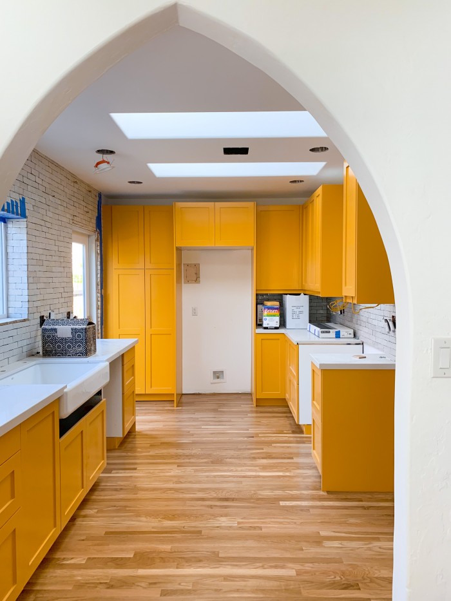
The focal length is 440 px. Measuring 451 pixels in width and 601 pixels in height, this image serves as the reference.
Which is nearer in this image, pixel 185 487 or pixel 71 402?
pixel 71 402

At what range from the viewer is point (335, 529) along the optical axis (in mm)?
2570

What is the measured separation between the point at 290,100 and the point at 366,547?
2559mm

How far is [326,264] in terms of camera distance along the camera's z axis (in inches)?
167

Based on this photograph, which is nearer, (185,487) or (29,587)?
(29,587)

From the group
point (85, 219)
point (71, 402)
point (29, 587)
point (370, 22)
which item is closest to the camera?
point (370, 22)

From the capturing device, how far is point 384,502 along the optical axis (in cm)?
290

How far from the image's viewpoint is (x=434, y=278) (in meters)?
1.23

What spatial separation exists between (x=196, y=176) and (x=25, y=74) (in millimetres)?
3369

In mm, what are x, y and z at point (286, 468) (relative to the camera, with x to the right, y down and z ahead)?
(469, 1296, 3420)

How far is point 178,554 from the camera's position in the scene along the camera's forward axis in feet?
7.69

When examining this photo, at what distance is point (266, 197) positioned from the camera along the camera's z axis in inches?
218

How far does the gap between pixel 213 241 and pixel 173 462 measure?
8.47 ft

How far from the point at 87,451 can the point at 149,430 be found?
1.52 metres

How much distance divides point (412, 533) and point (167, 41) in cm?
211

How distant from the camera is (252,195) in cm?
542

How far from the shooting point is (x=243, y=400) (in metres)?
5.44

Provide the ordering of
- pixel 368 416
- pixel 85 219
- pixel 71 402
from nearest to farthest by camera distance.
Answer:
1. pixel 71 402
2. pixel 368 416
3. pixel 85 219

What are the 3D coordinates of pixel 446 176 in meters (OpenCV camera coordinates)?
(0.61, -0.34, 1.23)

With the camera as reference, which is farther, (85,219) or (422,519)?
(85,219)

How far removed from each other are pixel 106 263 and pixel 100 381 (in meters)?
2.63

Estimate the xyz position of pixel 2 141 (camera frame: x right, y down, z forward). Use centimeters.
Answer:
(-60, -43, 120)

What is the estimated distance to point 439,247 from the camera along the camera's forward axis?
1.23m
